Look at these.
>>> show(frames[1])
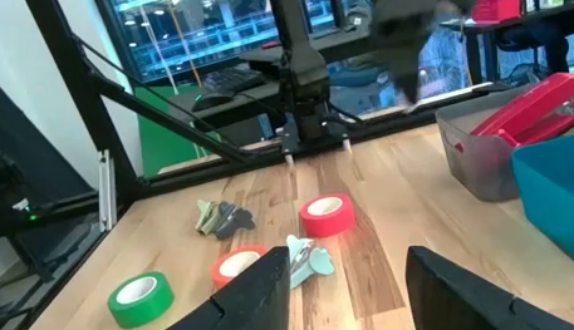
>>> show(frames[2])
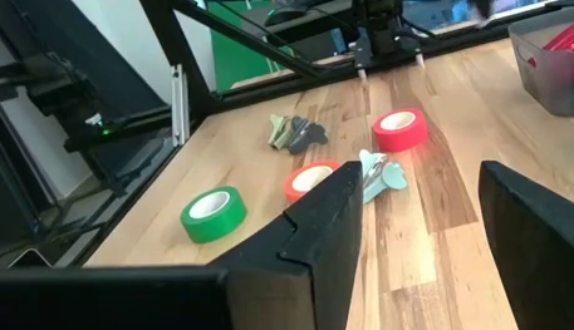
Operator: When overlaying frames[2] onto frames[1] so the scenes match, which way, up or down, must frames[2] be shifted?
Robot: down
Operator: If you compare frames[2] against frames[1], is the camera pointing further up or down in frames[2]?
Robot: down
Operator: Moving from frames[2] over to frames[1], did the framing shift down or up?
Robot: up
